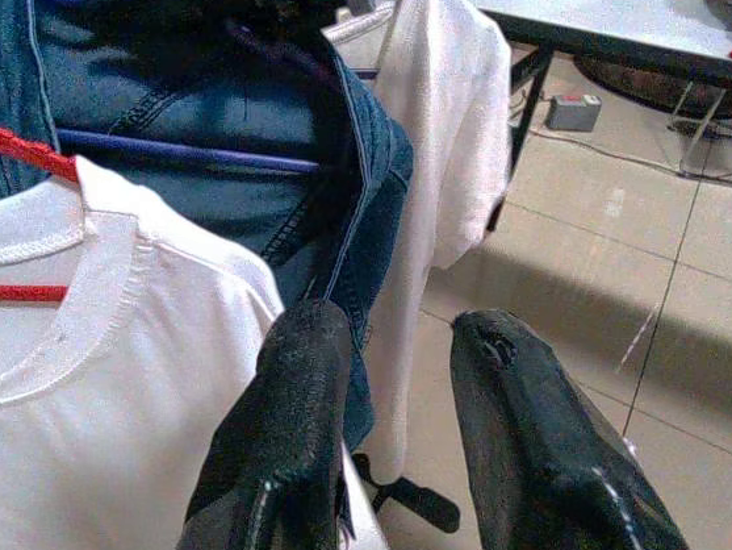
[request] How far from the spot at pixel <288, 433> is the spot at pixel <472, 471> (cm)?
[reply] 3.8 centimeters.
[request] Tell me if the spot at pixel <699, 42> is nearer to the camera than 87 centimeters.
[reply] Yes.
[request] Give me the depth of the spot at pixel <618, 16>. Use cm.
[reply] 55.8 centimeters.
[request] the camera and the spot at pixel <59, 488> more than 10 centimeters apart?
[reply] Yes.
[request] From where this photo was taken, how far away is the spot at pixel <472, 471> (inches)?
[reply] 3.4 inches.
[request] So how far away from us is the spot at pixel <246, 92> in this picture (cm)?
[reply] 24.9 centimeters.
